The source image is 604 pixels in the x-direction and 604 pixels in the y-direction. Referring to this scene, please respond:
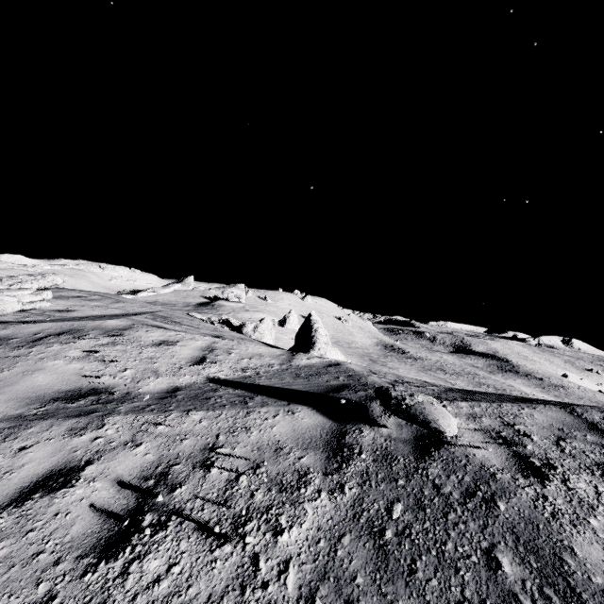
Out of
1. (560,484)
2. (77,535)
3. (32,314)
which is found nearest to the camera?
(77,535)

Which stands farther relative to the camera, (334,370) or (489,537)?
(334,370)

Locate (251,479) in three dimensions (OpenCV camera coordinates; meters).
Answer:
(-0.53, 1.88, 3.18)

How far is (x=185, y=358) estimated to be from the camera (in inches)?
260

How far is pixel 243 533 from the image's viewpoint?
8.66ft

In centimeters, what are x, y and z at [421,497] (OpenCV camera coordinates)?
(119, 194, 300)

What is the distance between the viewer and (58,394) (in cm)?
456

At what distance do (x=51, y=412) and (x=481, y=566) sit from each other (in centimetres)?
518

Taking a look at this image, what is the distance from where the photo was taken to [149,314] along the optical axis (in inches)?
408

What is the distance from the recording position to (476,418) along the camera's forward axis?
14.6 ft

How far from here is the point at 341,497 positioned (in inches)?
120

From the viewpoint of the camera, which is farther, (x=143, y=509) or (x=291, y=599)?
(x=143, y=509)

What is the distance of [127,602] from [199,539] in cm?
58

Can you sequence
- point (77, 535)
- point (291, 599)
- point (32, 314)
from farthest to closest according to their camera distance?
point (32, 314), point (77, 535), point (291, 599)

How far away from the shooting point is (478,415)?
4.56 metres

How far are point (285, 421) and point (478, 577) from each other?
2469 mm

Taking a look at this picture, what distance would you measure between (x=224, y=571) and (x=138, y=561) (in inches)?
27.1

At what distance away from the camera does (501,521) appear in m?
2.68

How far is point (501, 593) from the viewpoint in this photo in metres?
2.14

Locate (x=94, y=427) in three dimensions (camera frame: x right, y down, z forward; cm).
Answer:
(-260, 157, 379)

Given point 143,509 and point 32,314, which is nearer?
point 143,509

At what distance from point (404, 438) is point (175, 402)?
337 cm

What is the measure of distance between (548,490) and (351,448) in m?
1.99
